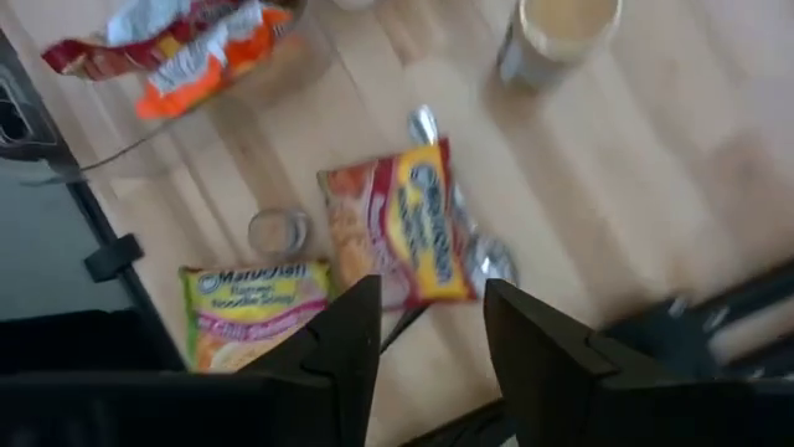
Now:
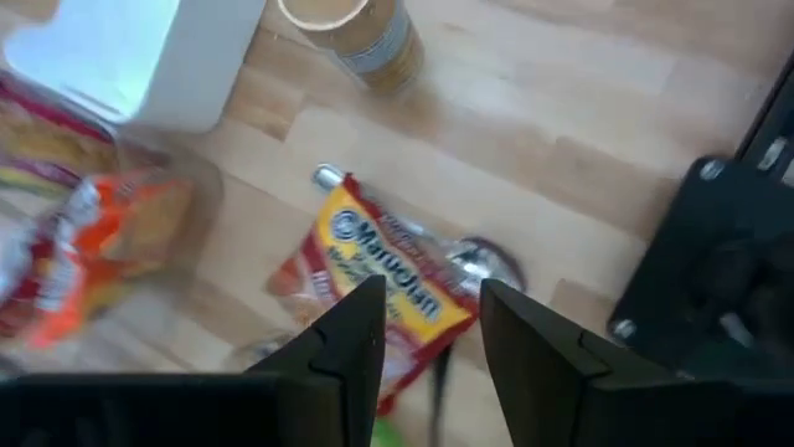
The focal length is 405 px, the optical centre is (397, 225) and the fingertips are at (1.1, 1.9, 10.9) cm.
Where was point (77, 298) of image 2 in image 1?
[191, 96]
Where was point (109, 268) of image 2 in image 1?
[224, 85]
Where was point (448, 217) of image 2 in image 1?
[490, 217]
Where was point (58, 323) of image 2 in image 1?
[161, 105]
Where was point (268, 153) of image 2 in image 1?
[385, 68]
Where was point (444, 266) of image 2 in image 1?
[468, 250]
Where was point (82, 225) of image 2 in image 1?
[233, 38]
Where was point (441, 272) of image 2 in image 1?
[464, 254]
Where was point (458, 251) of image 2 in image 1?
[486, 248]
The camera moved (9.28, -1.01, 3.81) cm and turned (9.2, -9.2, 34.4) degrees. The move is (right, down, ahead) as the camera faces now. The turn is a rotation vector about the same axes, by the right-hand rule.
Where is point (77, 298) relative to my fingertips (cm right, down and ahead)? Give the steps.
In image 1: (191, 96)
Lens distortion: small
With the camera's turn undone = (191, 96) rotated by (-9.2, 9.2, -34.4) degrees = (251, 275)
Shift in x = 251 - 77 = 174 px
Pixels from centre = 251 - 397 = -146 px
Depth = (focal length * move right - pixels from centre * move ahead) / shift = (405 * 9.28 - (-146) * 3.81) / 174 = (3758.4 - (-556.26)) / 174 = 4314.66 / 174 = 24.8 cm
Right of the camera: about -19.9 cm
Down from the camera: about 4.6 cm
From the fingertips = (right, down, depth) - fingertips = (-19.9, 4.6, 24.8) - (1.1, 1.9, 10.9) = (-21.0, 2.7, 13.9) cm
Between the fingers? no
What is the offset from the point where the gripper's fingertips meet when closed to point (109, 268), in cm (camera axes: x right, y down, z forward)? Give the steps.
In image 1: (224, 85)
Lens distortion: small
With the camera's turn undone = (224, 85) rotated by (-9.2, 9.2, -34.4) degrees = (270, 250)
Shift in x = 270 - 109 = 161 px
Pixels from centre = 270 - 397 = -127 px
Depth = (focal length * move right - pixels from centre * move ahead) / shift = (405 * 9.28 - (-127) * 3.81) / 161 = (3758.4 - (-483.87)) / 161 = 4242.27 / 161 = 26.3 cm
Right of the camera: about -18.9 cm
Down from the camera: about 2.9 cm
From the fingertips = (right, down, depth) - fingertips = (-18.9, 2.9, 26.3) - (1.1, 1.9, 10.9) = (-20.0, 1.0, 15.4) cm
Between the fingers? no
